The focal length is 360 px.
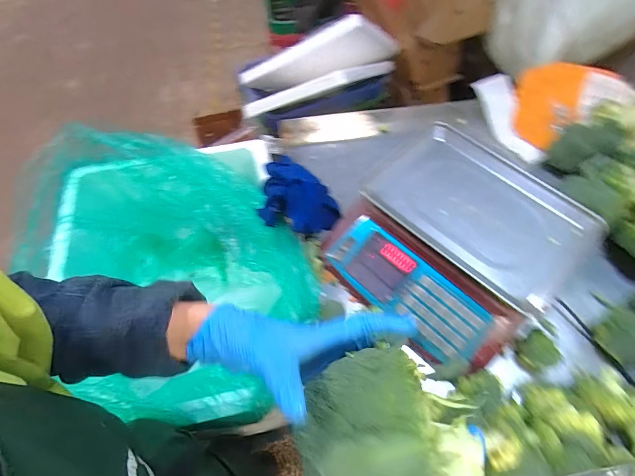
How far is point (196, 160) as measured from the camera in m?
0.758

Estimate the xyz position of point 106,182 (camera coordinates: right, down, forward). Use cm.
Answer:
(-46.2, -12.2, 79.0)

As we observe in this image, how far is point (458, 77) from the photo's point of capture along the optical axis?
69.62 inches

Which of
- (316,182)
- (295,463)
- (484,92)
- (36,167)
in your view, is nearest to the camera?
(316,182)

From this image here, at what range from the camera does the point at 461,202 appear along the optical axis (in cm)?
60.9

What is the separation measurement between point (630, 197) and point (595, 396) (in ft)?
1.218

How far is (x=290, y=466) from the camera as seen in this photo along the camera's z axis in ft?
4.009

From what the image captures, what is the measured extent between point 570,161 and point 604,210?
16.0cm

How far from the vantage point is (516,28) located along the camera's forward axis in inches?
56.28

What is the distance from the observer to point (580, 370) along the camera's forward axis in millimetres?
555

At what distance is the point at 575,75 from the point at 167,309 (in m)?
1.091

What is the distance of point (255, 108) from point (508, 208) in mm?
1066

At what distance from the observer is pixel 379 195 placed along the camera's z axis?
1.994 ft

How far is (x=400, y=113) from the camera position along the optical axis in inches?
34.27

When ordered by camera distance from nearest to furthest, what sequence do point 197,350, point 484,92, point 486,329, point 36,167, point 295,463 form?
point 197,350
point 486,329
point 36,167
point 484,92
point 295,463

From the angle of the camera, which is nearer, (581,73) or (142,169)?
(142,169)

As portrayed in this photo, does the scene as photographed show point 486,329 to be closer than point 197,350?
No

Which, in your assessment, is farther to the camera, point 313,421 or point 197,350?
point 197,350

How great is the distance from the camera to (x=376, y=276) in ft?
2.010

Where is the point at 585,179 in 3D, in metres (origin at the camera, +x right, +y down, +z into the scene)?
(0.502, -0.110, 0.676)

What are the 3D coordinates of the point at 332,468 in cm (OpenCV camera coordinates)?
(1.0, 14.6, 22.9)

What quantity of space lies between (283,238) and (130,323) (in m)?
0.345

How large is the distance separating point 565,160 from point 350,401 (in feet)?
2.546
